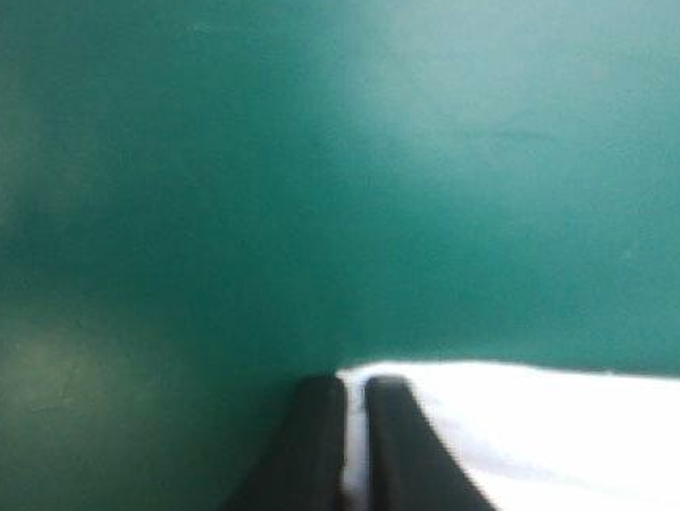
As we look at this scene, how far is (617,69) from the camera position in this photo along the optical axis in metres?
0.094

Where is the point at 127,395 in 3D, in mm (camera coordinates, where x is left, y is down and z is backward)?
(28, 19, -106)

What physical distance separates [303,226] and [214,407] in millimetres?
29

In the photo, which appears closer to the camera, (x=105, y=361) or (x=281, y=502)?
(x=281, y=502)

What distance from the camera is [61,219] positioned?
0.095 metres

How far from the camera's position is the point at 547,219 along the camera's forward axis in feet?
0.333

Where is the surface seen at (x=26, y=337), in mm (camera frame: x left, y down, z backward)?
(40, 10, -101)

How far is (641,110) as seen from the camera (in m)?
0.097

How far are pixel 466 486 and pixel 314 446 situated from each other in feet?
0.061

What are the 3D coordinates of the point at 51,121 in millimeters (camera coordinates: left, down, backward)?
(33, -15, -91)

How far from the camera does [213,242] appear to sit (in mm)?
98

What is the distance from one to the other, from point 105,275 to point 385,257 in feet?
0.116

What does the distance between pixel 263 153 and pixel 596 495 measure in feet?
0.240

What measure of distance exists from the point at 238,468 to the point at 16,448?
29 mm

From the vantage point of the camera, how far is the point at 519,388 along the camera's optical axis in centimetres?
11.2

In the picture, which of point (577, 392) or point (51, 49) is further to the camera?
point (577, 392)

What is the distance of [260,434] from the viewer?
0.110 m

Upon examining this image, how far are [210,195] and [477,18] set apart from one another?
0.038 metres

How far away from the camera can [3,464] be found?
10.8 centimetres

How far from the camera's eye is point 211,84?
0.297 feet
